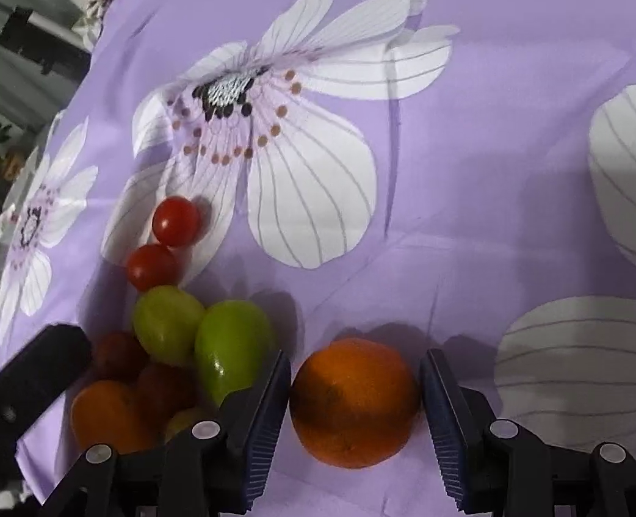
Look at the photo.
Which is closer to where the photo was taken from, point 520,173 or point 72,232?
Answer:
I'd say point 520,173.
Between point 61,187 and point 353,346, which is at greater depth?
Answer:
Point 61,187 is further.
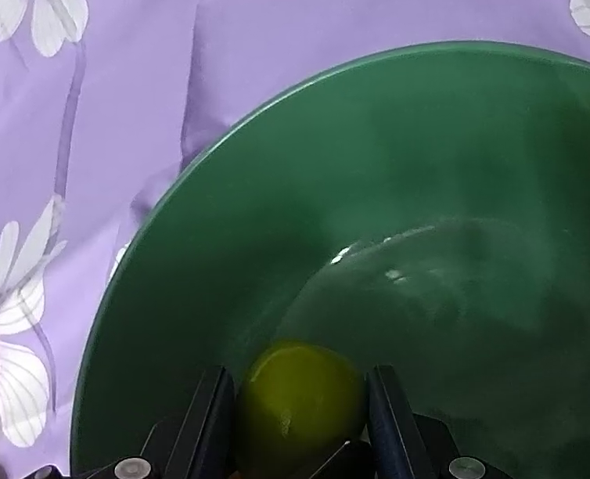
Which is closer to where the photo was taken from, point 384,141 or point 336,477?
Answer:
I'd say point 336,477.
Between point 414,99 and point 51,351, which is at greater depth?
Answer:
Point 51,351 is further.
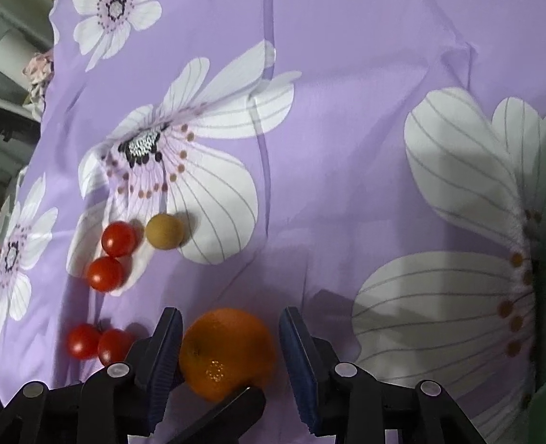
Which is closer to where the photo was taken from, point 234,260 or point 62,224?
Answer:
I'd say point 234,260.
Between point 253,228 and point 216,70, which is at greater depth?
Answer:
Point 216,70 is further.
